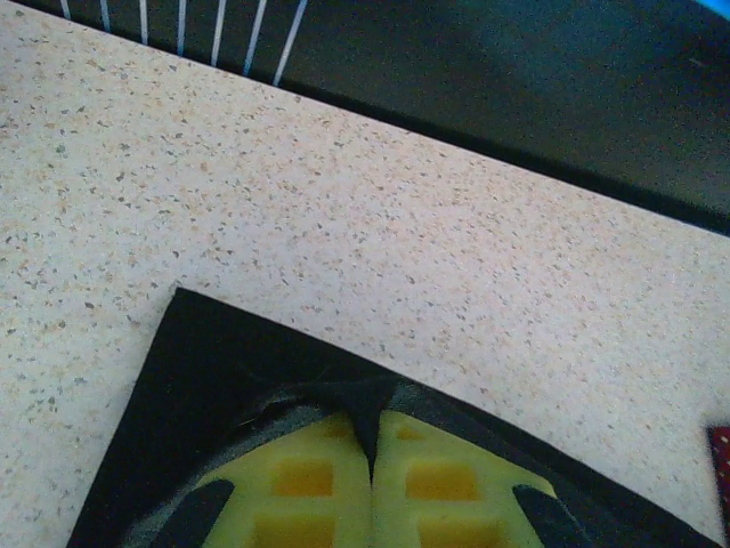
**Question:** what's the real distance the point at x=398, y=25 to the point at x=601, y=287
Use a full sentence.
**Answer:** Between the point at x=398, y=25 and the point at x=601, y=287, the distance is 9.5in.

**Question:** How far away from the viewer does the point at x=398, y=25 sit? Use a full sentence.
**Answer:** The distance from the camera to the point at x=398, y=25 comes out to 9.0in.

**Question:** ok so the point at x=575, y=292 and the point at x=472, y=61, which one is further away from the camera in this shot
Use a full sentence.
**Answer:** Out of the point at x=575, y=292 and the point at x=472, y=61, the one further from the camera is the point at x=575, y=292.

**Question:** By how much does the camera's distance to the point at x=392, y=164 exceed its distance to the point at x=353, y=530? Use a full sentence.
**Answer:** Compared with the point at x=353, y=530, the point at x=392, y=164 is farther from the lens by 9.2in.

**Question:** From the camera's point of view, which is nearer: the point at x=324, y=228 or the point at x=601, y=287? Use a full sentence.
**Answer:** Of the point at x=324, y=228 and the point at x=601, y=287, the shallower in depth is the point at x=324, y=228.

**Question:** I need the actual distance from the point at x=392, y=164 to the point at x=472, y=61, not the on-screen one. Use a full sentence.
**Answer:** Measured in 3D, the distance from the point at x=392, y=164 to the point at x=472, y=61 is 3.0in.

